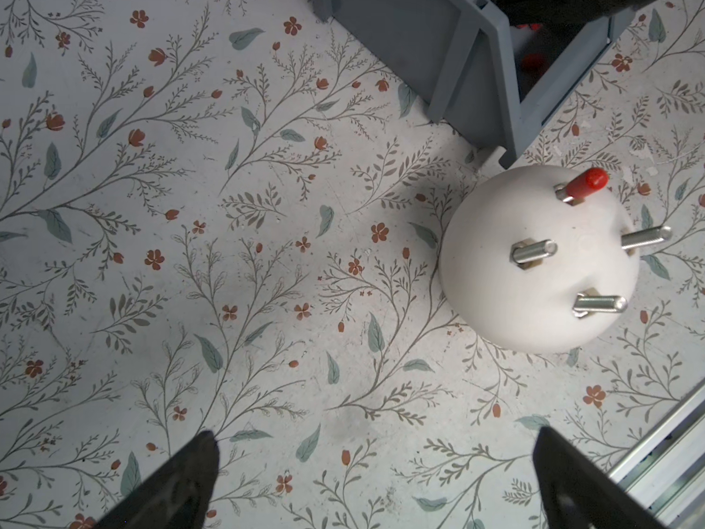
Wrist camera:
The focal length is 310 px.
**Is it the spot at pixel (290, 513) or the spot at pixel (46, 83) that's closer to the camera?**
the spot at pixel (290, 513)

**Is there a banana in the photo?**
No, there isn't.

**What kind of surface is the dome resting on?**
It rests on a light surface covered with a printed plant design.

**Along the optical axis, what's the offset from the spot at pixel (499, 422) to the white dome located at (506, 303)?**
-3.4 inches

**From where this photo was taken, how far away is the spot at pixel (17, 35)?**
12.4 inches

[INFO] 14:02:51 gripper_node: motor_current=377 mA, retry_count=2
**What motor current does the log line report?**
The log line reports a motor current of 377 mA.

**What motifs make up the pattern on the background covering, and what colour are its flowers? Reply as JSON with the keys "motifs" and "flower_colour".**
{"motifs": ["flowers", "leaves", "stems"], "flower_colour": "orange-red"}

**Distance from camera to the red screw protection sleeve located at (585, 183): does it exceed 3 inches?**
yep

